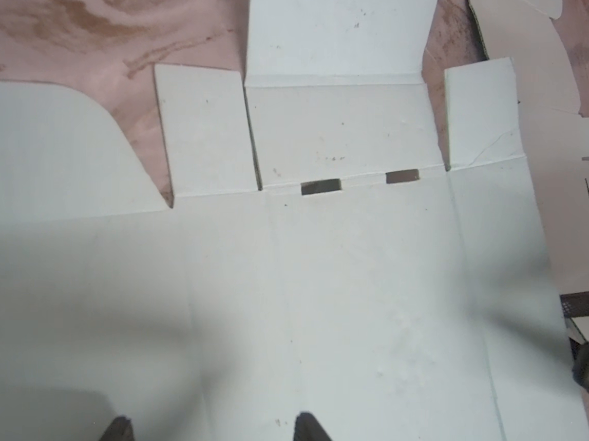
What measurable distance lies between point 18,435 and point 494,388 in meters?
0.21

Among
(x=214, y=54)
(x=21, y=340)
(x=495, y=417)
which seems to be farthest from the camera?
(x=495, y=417)

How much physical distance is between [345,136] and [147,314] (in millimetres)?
116

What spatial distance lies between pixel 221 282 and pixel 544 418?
0.18 metres

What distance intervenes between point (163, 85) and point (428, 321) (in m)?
0.15

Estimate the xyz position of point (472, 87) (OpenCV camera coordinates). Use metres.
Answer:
(0.092, -0.067, 0.223)

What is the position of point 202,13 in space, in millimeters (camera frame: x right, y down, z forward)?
(-37, -76, 135)

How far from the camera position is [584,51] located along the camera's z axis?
19.86 inches

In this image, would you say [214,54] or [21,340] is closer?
[21,340]

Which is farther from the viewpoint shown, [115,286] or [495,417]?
[495,417]

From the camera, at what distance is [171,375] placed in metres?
0.10

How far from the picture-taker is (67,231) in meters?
0.09

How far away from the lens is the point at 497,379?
19.5 centimetres

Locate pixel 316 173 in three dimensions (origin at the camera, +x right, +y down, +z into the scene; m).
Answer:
(0.007, -0.018, 0.155)

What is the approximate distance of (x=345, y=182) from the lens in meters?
0.17

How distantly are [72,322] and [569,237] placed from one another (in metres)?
0.40

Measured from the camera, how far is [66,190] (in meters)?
0.09

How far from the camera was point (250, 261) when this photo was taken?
0.418 feet

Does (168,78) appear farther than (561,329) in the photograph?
No

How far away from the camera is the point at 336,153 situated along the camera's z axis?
16.5cm

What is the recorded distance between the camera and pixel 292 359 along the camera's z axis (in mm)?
131

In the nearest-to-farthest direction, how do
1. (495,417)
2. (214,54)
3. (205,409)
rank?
1. (205,409)
2. (214,54)
3. (495,417)

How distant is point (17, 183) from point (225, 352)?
81mm
